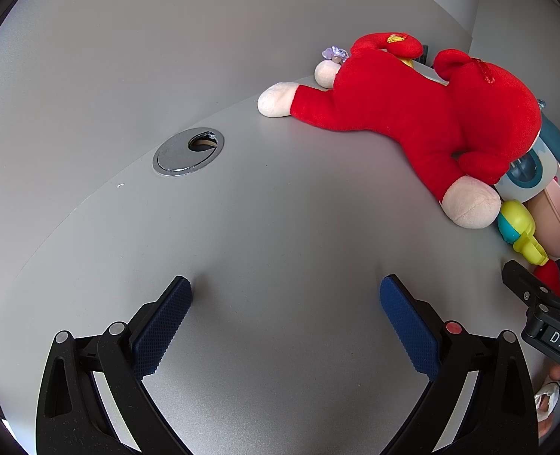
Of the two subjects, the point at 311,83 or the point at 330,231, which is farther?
the point at 311,83

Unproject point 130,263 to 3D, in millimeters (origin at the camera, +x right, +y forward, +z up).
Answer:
(-96, 125, -24)

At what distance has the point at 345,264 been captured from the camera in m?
0.123

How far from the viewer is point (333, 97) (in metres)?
0.164

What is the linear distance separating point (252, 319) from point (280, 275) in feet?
0.090

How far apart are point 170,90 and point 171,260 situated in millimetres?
136

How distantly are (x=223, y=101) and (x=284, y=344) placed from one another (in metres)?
0.210

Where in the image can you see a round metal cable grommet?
(188, 151)

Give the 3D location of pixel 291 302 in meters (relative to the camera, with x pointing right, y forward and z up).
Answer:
(0.006, 0.113, -0.038)

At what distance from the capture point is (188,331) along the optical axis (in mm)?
105

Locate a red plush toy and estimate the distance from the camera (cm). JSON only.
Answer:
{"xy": [416, 113], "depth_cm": 13.3}

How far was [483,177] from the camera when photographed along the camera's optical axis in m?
0.100

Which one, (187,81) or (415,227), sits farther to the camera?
(187,81)

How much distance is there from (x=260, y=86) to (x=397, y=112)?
5.76 inches

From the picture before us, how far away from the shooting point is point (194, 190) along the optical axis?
153 millimetres

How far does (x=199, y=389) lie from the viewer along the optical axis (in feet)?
0.291

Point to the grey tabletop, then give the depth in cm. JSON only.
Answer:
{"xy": [286, 214], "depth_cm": 14.2}

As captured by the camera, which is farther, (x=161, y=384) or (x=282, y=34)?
(x=282, y=34)

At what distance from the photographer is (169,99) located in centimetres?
15.5

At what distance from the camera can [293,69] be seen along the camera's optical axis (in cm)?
22.7
